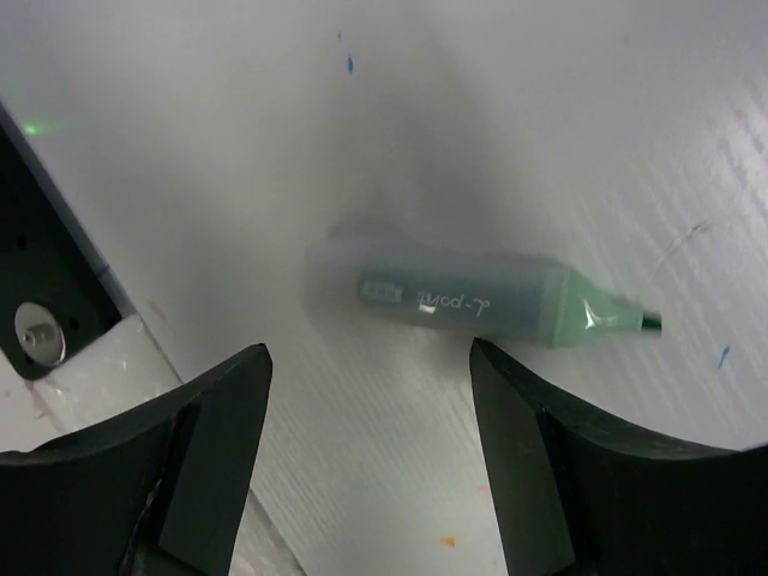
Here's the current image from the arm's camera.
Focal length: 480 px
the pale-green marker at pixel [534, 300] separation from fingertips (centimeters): 5.2
